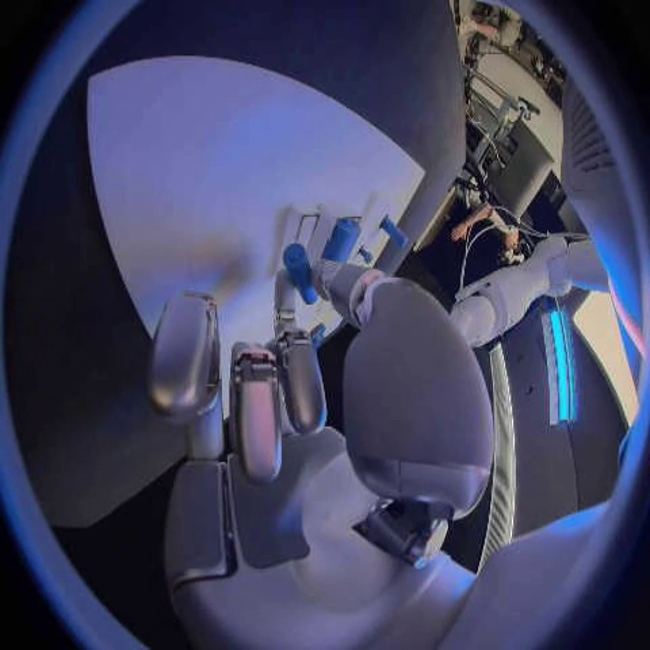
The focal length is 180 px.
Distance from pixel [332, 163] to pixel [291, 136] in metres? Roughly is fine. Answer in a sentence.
The estimated distance from pixel [332, 163] to pixel [291, 136] is 0.04 m.
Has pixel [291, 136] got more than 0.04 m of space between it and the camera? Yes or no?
yes
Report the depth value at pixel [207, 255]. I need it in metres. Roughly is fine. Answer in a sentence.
From where the picture was taken, pixel [207, 255] is about 0.09 m away.
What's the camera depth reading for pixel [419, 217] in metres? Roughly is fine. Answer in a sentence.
The range from the camera to pixel [419, 217] is 0.41 m.
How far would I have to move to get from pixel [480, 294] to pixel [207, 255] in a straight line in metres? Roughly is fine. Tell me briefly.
Straight-line distance, pixel [480, 294] to pixel [207, 255]: 0.45 m.
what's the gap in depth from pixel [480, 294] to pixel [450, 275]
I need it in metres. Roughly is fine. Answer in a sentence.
Pixel [450, 275] sits deeper in the scene than pixel [480, 294], by 1.88 m.
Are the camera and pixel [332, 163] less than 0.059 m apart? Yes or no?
no
